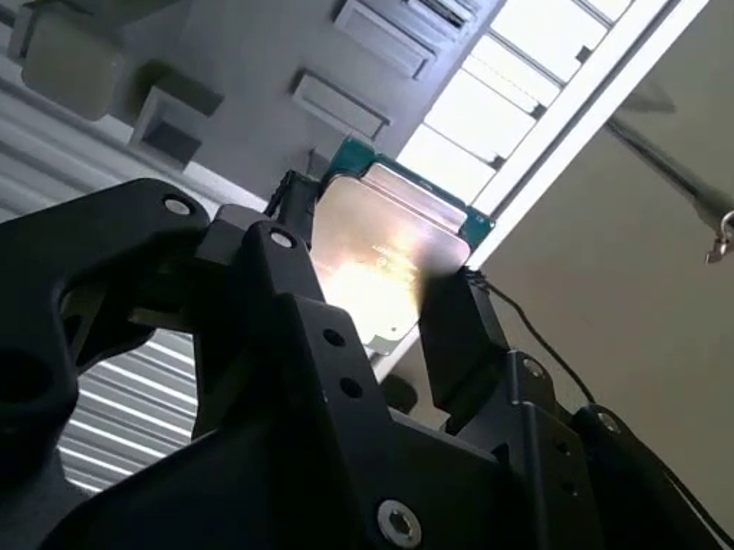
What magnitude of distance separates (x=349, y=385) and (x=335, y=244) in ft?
0.225

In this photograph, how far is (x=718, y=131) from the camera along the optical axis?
119.9cm

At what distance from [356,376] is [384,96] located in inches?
11.04

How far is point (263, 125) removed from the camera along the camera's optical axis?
13.50 inches

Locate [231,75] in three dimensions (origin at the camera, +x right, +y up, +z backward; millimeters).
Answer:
(-78, 116, -326)

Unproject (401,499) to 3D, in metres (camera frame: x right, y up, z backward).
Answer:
(0.004, -0.026, -0.065)

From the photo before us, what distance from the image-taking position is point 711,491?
188.1cm

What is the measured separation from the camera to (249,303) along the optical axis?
9.6cm

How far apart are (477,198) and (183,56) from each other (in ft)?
0.665

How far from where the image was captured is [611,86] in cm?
33.8

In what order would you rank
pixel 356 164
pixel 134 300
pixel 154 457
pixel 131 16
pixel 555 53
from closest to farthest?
pixel 134 300 < pixel 356 164 < pixel 131 16 < pixel 555 53 < pixel 154 457

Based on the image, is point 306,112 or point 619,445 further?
point 306,112

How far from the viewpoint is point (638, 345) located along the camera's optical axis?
1.506 metres

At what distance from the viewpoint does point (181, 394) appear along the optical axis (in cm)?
47.3

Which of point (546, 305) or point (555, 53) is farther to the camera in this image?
point (546, 305)

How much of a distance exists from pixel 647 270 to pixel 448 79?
4.012ft

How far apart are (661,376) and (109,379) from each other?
1.520 meters

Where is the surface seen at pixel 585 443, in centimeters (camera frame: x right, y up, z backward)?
(4.2, -3.2, -10.9)

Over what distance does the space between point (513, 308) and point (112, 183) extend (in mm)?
1207

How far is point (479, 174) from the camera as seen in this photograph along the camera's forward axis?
1.214 feet

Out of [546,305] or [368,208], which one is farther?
[546,305]

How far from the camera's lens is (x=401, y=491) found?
6.6 cm

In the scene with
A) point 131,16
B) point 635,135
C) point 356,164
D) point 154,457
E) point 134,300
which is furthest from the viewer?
point 635,135
